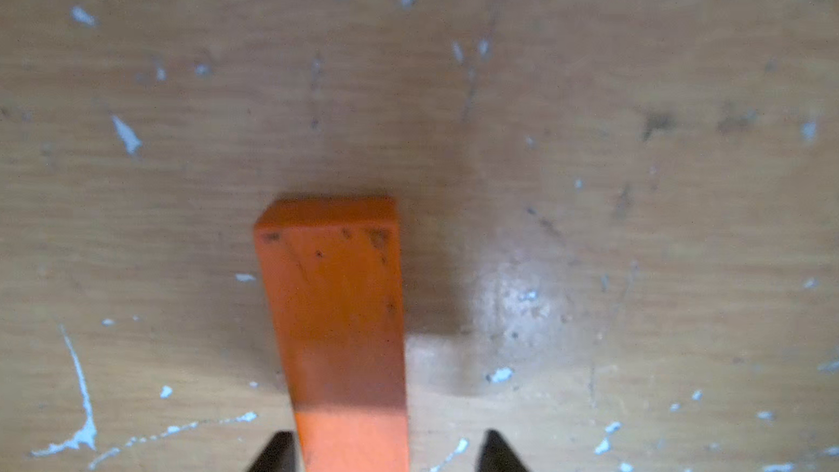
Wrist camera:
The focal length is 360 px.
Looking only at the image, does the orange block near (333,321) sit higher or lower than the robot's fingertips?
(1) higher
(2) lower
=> (1)
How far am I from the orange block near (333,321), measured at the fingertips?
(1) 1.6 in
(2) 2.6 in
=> (1)
